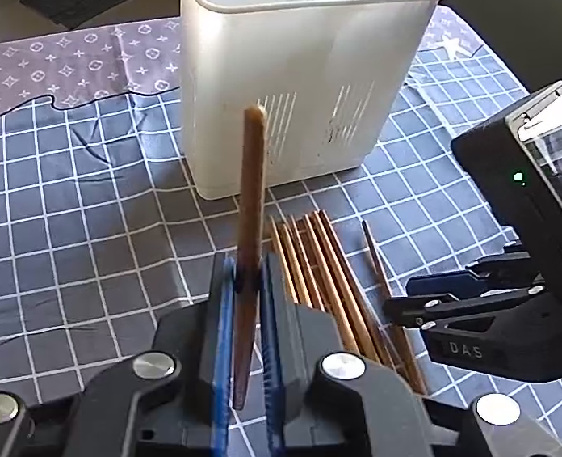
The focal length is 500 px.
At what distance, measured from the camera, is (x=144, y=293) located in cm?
29.3

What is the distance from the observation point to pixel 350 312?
0.307 metres

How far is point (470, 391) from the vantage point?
0.290 meters

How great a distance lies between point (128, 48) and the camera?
1.335 feet

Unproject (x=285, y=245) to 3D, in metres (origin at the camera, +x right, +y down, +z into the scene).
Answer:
(0.003, 0.011, 0.326)

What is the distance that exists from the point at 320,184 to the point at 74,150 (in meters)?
0.184

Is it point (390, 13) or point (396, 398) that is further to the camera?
point (390, 13)

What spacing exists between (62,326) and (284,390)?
0.764ft

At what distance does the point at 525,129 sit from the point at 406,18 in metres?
0.113

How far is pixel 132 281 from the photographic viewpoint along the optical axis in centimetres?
29.6

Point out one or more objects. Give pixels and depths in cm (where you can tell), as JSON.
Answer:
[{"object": "single chopstick", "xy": [250, 201]}, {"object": "white utensil holder", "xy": [305, 64], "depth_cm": 25.1}]

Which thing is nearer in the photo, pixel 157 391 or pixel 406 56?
pixel 157 391

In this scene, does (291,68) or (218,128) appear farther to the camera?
(218,128)

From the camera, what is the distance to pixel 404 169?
38.4 cm

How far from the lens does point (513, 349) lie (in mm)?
178

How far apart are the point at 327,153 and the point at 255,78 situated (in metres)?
0.103

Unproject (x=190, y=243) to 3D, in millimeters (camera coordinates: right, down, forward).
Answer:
(-58, 10, 317)

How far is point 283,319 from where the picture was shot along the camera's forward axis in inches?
3.82
